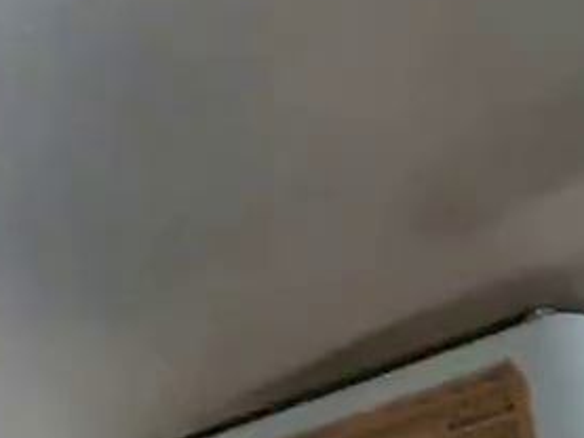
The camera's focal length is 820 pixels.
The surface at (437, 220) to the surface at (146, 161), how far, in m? 0.082 metres
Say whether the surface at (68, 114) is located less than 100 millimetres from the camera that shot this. no
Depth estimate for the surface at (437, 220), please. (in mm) 228 millimetres
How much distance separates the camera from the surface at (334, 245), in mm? 236 millimetres
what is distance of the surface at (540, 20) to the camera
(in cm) 19.5 centimetres
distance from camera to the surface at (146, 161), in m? 0.227 metres
